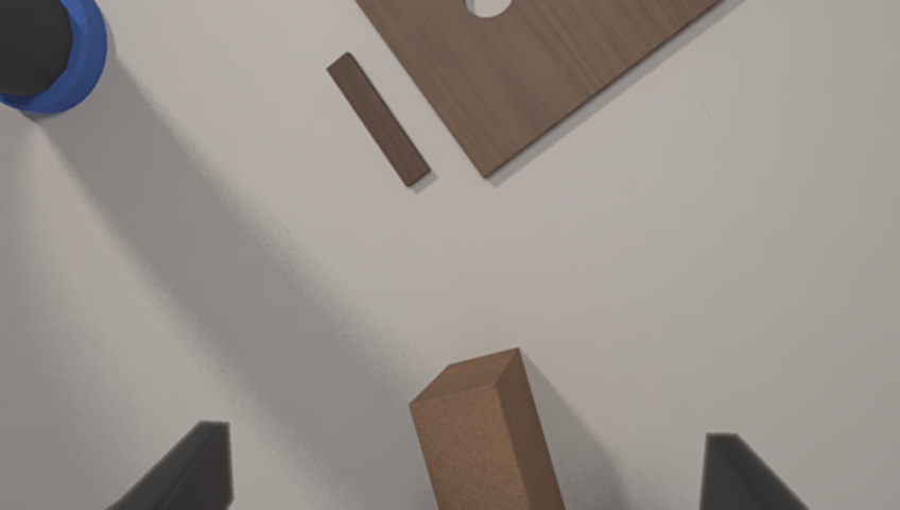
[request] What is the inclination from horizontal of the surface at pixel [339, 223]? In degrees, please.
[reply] 0
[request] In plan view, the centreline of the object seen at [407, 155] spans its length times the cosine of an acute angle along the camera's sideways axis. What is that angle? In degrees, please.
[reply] 55
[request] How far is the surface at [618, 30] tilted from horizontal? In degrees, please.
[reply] 0
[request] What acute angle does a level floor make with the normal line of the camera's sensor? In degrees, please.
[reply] 77
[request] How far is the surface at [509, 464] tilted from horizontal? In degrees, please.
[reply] 1
